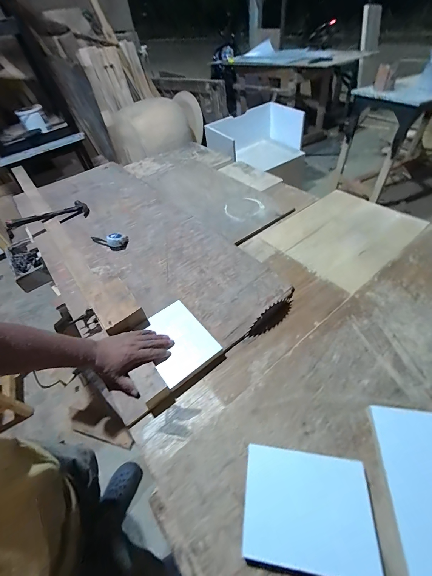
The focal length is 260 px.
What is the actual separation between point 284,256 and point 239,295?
211 millimetres

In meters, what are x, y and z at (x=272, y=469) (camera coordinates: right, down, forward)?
(0.091, 0.289, 0.434)

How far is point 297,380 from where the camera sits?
54.1 cm

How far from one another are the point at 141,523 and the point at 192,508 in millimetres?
910

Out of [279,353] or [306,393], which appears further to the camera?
[279,353]

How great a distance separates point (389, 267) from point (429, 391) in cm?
34.5

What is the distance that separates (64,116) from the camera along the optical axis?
2.223 metres

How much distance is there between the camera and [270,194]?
1.029 m

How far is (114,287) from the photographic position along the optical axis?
65.1 centimetres

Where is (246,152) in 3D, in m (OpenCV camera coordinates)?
(0.273, -1.228, 2.302)

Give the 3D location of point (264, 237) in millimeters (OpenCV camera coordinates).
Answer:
(162, -171, 853)

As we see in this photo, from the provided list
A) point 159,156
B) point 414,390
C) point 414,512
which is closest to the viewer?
point 414,512

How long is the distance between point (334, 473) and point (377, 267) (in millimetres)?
534

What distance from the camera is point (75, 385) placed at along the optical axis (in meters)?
1.535

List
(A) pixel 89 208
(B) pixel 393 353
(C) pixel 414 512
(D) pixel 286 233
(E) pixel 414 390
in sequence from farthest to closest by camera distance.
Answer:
(A) pixel 89 208, (D) pixel 286 233, (B) pixel 393 353, (E) pixel 414 390, (C) pixel 414 512

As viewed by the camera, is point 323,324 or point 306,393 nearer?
point 306,393

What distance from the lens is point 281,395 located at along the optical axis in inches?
20.61

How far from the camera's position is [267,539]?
0.382 metres

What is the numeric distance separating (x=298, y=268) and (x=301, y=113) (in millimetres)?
1974

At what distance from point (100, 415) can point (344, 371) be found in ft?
4.184

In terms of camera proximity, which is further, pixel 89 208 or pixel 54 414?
pixel 54 414

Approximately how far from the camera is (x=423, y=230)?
0.806m

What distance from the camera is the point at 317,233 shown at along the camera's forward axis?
0.845 meters
